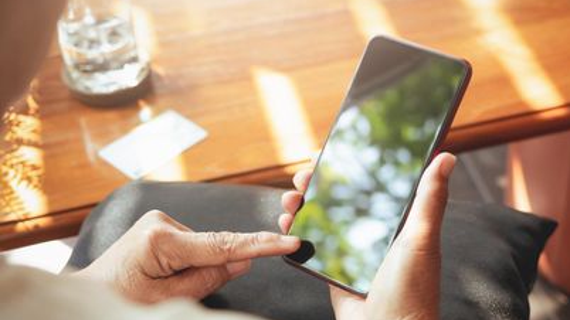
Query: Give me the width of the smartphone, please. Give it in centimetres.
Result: 7.0 cm
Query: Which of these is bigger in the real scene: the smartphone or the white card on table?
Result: the smartphone
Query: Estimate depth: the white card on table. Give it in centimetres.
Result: 105.6 cm
